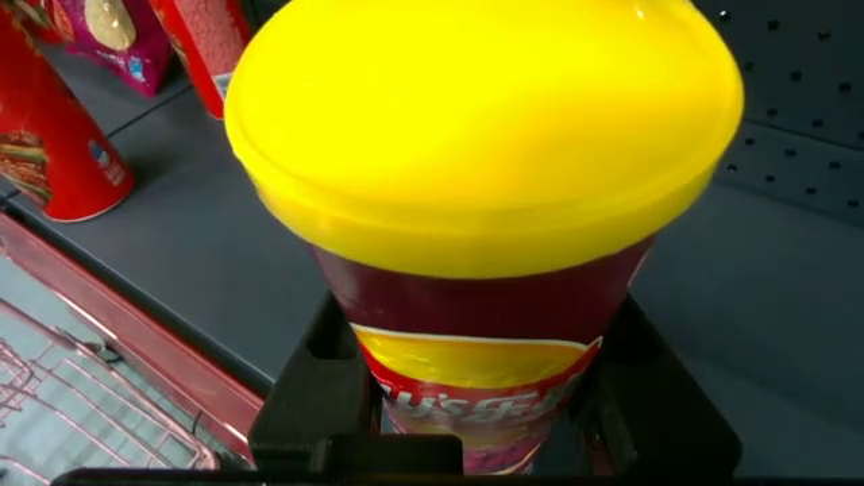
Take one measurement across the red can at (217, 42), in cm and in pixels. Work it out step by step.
Actual span ≈ 6.1 cm
Edges: (181, 61), (249, 26)
Span in the image = sqrt((249 - 181)^2 + (61 - 26)^2) = 76 px
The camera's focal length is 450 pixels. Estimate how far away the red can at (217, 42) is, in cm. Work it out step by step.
Distance = focal length * actual span / span in the image = 450 * 6.1 / 76 = 36.1 cm
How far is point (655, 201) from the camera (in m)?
0.044
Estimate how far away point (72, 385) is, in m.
1.162
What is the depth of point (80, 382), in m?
1.189
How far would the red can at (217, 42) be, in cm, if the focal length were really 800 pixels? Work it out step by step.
Distance = focal length * actual span / span in the image = 800 * 6.1 / 76 = 64.2 cm
